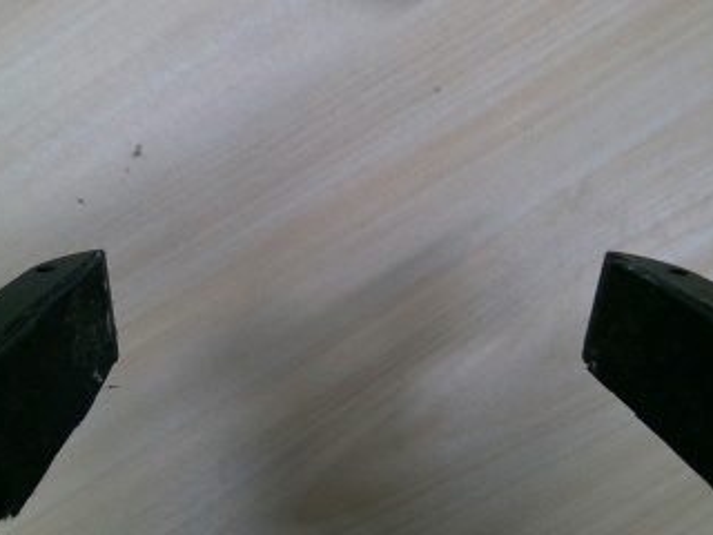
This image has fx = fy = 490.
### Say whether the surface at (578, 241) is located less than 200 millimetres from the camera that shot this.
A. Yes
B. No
A

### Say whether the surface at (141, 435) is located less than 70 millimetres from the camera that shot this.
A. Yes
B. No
B

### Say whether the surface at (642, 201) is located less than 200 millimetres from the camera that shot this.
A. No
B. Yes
B

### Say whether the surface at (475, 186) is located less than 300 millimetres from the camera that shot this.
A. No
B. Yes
B

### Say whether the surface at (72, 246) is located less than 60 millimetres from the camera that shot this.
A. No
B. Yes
A

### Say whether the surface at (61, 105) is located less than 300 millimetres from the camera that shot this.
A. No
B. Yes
B

